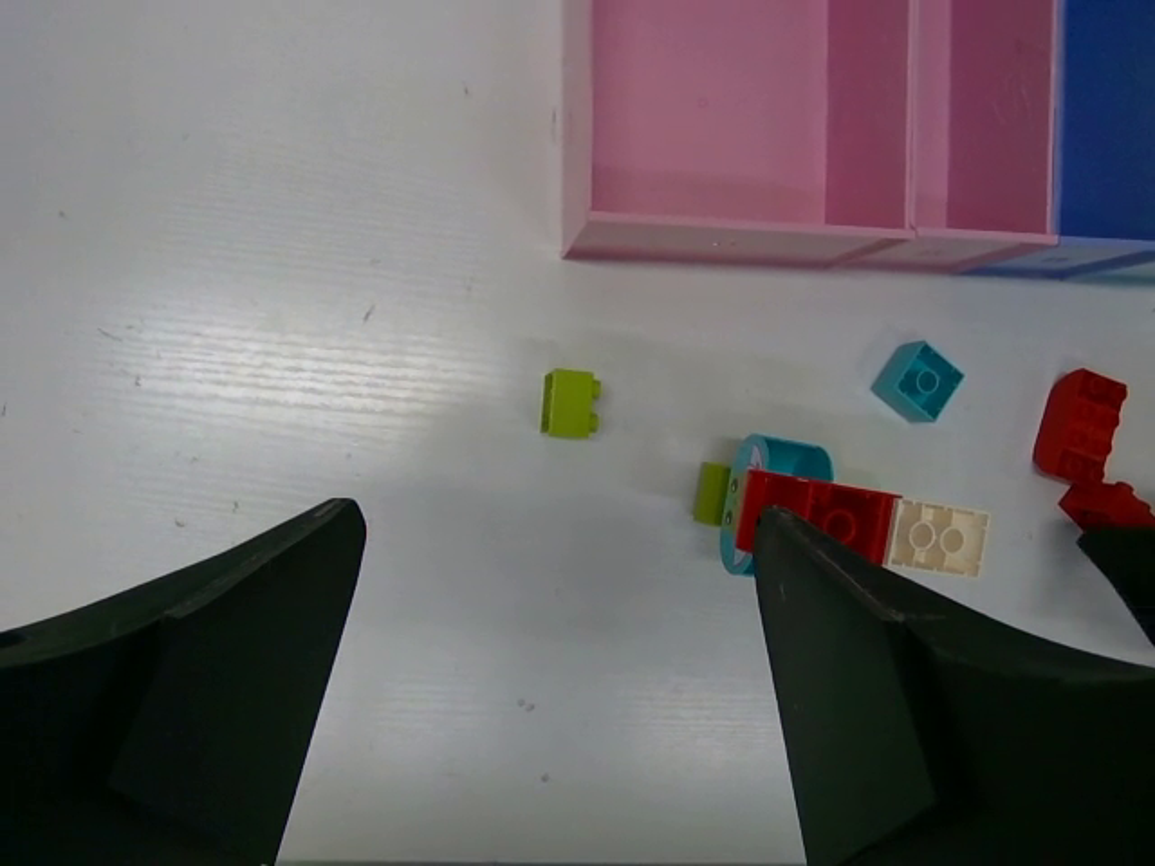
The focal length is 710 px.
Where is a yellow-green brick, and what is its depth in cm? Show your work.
Position in the image: (572, 403)
Edges: (568, 437), (572, 370)
Size in pixels = sqrt((572 - 568)^2 + (437 - 370)^2) = 67 px
Physical size ≈ 3.1 cm
Distance from the camera = focal length * physical size / size in pixels = 710 * 3.1 / 67 = 32.9 cm
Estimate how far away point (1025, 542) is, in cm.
41.3
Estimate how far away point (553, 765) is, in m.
0.367
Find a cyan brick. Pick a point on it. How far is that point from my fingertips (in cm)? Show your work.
Where the fingertips would meet: at (548, 519), depth ≈ 14.9 cm
Cyan brick: at (919, 379), depth ≈ 37.6 cm
Ahead = object depth - fingertip depth = 37.6 - 14.9 = 22.7 cm
Right of the fingertips ≈ 18.8 cm
Down from the fingertips ≈ -4.9 cm
Total distance = sqrt(ahead^2 + right^2 + down^2) = sqrt(22.7^2 + 18.8^2 + (-4.9)^2) = 29.9 cm
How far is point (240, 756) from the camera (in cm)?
9.6
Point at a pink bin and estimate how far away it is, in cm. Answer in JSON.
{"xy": [731, 127], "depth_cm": 37.0}
